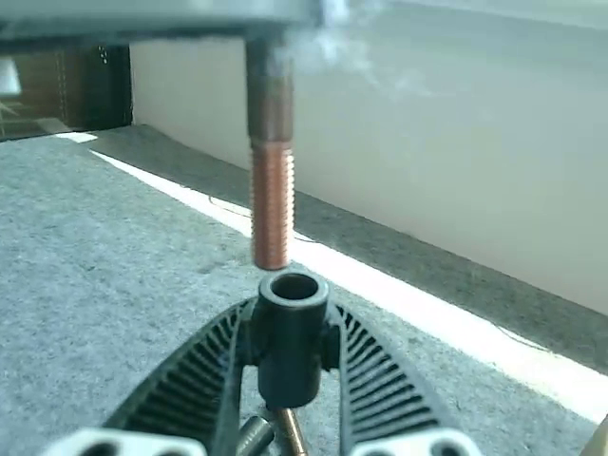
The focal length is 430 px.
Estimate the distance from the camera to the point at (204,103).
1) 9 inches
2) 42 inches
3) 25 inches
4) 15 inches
3
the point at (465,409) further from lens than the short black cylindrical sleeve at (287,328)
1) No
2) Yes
2
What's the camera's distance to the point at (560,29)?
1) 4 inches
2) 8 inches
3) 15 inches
3
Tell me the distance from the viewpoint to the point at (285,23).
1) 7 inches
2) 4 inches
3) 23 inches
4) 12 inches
2
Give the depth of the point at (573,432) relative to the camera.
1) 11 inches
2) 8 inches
1
